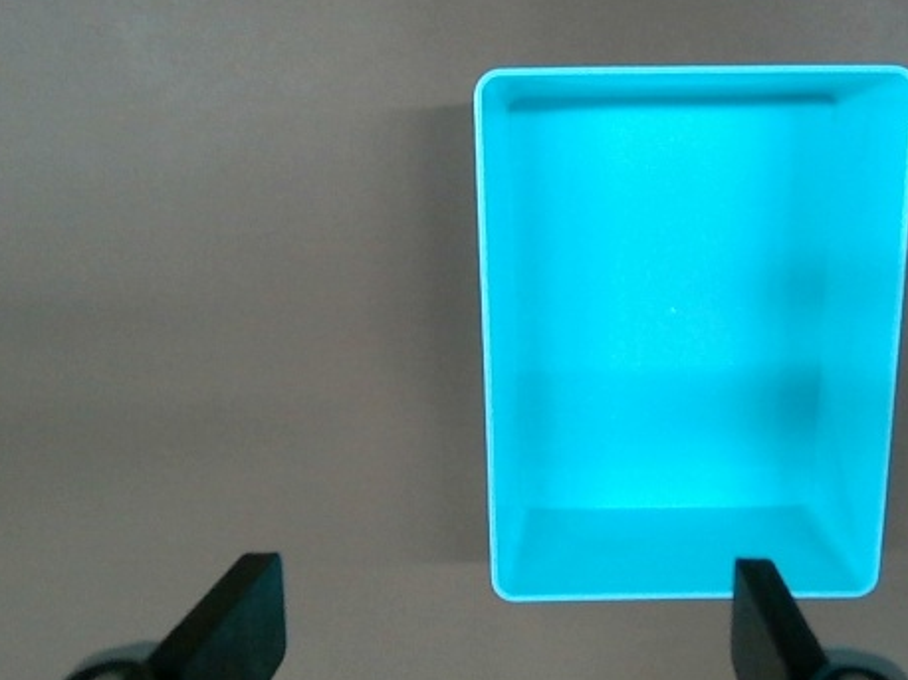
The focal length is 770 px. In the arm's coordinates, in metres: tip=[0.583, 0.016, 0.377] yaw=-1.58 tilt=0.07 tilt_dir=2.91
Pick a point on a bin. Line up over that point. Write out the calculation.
Bin: at (690, 332)
Where the gripper would land: (552, 292)
Error right in the picture: about 0.091 m
Error up in the picture: about -0.029 m
Picture right, in the arm's axes = (cos(yaw), sin(yaw)) = (cos(-1.58), sin(-1.58)) = (-0.009, -1.000)
Picture up, in the arm's axes = (-sin(yaw), cos(yaw)) = (1.000, -0.009)
Move = error right * picture right + error up * picture up = 0.091 * (-0.009, -1.000) + (-0.029) * (1.000, -0.009) = (-0.030, -0.091) m
New position = tip + move = (0.583, 0.016) + (-0.030, -0.091) = (0.553, -0.075) m
Distance to move = sqrt((-0.030)^2 + (-0.091)^2) = 0.096 m
Already lined up (within 0.02 m)? 0.096 >= 0.02, so no
